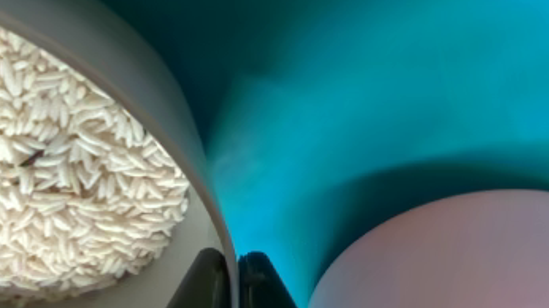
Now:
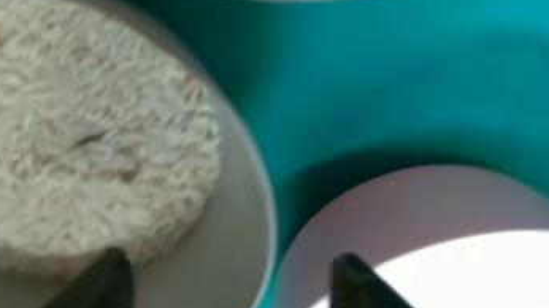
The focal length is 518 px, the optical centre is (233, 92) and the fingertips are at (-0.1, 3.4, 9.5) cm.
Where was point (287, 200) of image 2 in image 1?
[316, 224]
